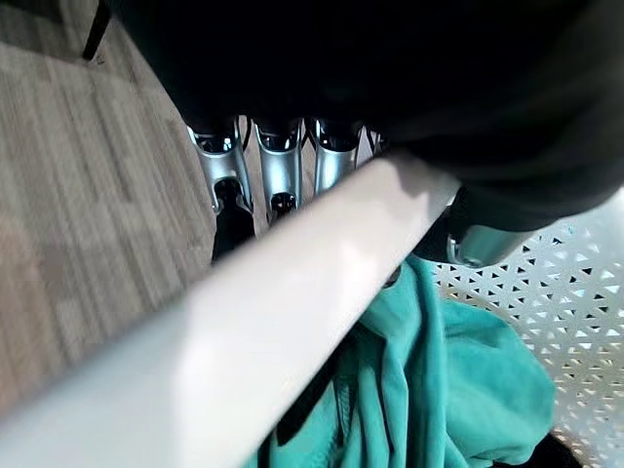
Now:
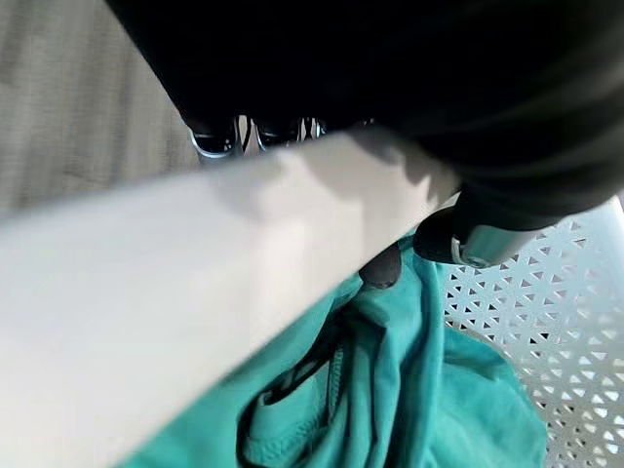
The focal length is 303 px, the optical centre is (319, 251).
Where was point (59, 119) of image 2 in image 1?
[177, 219]
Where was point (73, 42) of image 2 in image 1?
[156, 159]
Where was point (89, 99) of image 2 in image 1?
[184, 196]
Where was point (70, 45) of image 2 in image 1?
[156, 163]
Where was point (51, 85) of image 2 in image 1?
[161, 198]
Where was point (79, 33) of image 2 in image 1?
[156, 151]
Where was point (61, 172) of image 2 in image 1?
[194, 254]
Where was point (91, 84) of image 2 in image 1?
[180, 184]
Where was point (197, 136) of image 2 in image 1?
on the gripper
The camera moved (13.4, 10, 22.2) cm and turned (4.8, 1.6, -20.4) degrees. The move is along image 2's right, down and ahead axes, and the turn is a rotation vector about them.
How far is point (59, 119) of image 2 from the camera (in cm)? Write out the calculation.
In image 1: (177, 219)
Lens distortion: small
Corrected for the turn = (177, 219) rotated by (-4.8, -1.6, 20.4) degrees = (184, 195)
Disparity in x = 184 − 59 = 125 px
Pixels from centre = 184 − 319 = -135 px
Depth = (focal length × move right − pixels from centre × move ahead) / disparity = (303 × 13.4 − (-135) × 22.2) / 125 = (4060.2 − (-2997)) / 125 = 7057.2 / 125 = 56.5 cm
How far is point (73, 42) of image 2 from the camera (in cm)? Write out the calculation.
In image 1: (156, 159)
Lens distortion: small
Corrected for the turn = (156, 159) rotated by (-4.8, -1.6, 20.4) degrees = (188, 133)
Disparity in x = 188 − 73 = 115 px
Pixels from centre = 188 − 319 = -131 px
Depth = (focal length × move right − pixels from centre × move ahead) / disparity = (303 × 13.4 − (-131) × 22.2) / 115 = (4060.2 − (-2908.2)) / 115 = 6968.4 / 115 = 60.6 cm
